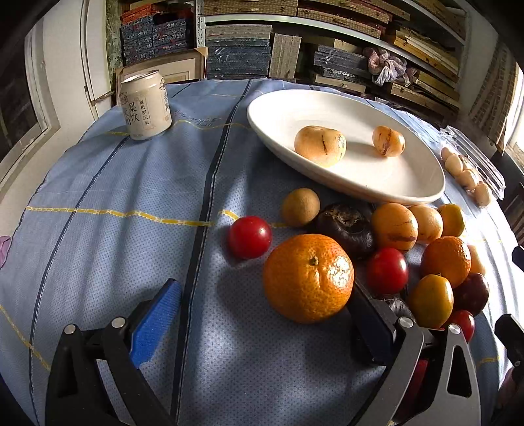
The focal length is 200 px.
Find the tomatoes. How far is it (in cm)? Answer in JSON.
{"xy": [250, 237], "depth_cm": 11.6}
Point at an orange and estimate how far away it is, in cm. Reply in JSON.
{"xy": [307, 279], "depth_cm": 8.7}
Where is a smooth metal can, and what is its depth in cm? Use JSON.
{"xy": [145, 105], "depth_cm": 18.4}
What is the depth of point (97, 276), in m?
0.11
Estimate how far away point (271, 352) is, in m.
0.10
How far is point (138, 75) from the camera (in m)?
0.17
